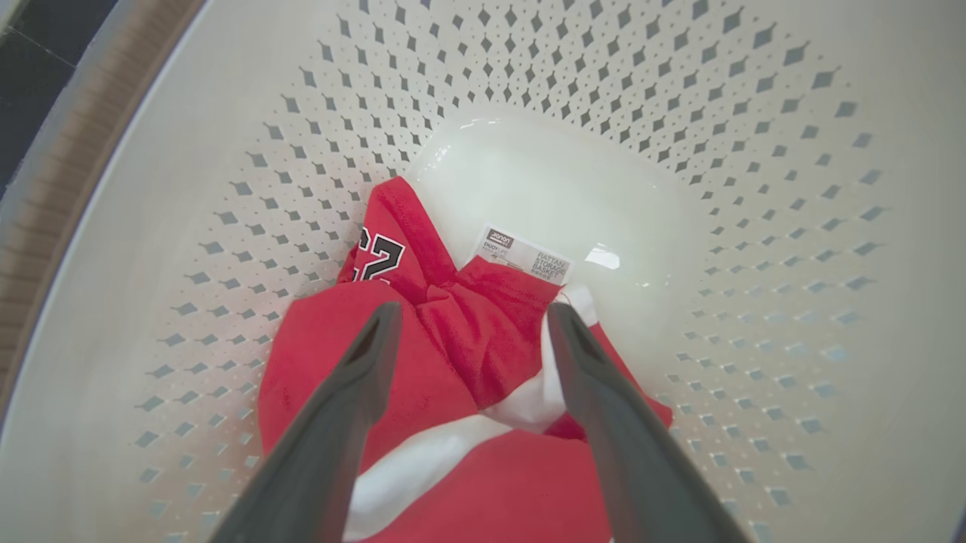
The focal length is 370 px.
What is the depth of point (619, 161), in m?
0.193
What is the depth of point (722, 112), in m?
0.141
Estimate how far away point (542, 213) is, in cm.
23.5
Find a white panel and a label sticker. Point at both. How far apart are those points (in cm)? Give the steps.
White panel: at (423, 461), depth ≈ 15.9 cm
Label sticker: at (524, 257), depth ≈ 23.3 cm
Gap across the image ≈ 10.4 cm
Depth gap = 23.3 - 15.9 = 7.4 cm
Total distance = √(gap across the image² + depth gap²) = √(10.4² + 7.4²) = 12.8 cm
